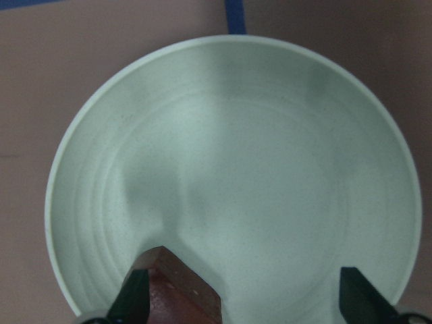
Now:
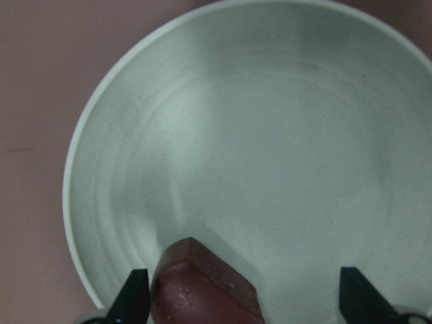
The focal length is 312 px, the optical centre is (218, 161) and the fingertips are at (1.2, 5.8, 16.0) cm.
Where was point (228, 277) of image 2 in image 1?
[193, 285]
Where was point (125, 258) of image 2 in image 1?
[100, 262]
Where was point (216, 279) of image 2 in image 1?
[181, 286]
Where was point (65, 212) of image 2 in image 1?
[46, 217]
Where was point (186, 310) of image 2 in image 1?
[151, 313]
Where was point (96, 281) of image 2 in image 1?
[72, 282]
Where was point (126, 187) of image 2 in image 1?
[105, 197]
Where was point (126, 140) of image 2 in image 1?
[108, 153]
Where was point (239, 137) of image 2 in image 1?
[212, 156]
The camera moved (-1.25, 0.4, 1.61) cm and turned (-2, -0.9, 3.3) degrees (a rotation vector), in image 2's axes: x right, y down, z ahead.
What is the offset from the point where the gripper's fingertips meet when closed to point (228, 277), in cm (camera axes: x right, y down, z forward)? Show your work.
Same point in image 1: (193, 285)
Lens distortion: small
Corrected for the turn = (193, 285) rotated by (2, 0.9, -3.3) degrees = (205, 274)
Parallax in x = 205 - 228 = -23 px
Pixels from centre = 205 - 218 = -13 px
Depth = (focal length · move right - pixels from centre · move ahead) / parallax = (312 · (-1.25) - (-13) · 1.61) / (-23) = (-390 - (-20.93)) / (-23) = -369.07 / (-23) = 16.0 cm
Right of the camera = (x - centre x) · depth / focal length = (228 - 218) · 16.0 / 312 = 0.5 cm
Down from the camera = (y - centre y) · depth / focal length = (277 - 161) · 16.0 / 312 = 5.9 cm
From the fingertips = (right, down, depth) - fingertips = (0.5, 5.9, 16.0) - (1.2, 5.8, 16.0) = (-0.7, 0.1, 0.0) cm
If I closed now, would that point be between the fingertips? yes
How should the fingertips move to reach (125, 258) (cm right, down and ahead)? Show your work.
Same point in image 1: (100, 262)
Lens distortion: small
Corrected for the turn = (100, 262) rotated by (2, 0.9, -3.3) degrees = (112, 256)
Parallax in x = 112 - 125 = -13 px
Pixels from centre = 112 - 218 = -106 px
Depth = (focal length · move right - pixels from centre · move ahead) / parallax = (312 · (-1.25) - (-106) · 1.61) / (-13) = (-390 - (-170.66)) / (-13) = -219.34 / (-13) = 16.9 cm
Right of the camera = (x - centre x) · depth / focal length = (125 - 218) · 16.9 / 312 = -5.0 cm
Down from the camera = (y - centre y) · depth / focal length = (258 - 161) · 16.9 / 312 = 5.3 cm
From the fingertips = (right, down, depth) - fingertips = (-5.0, 5.3, 16.9) - (1.2, 5.8, 16.0) = (-6.2, -0.5, 0.9) cm
If I closed now, would that point be between the fingertips? no
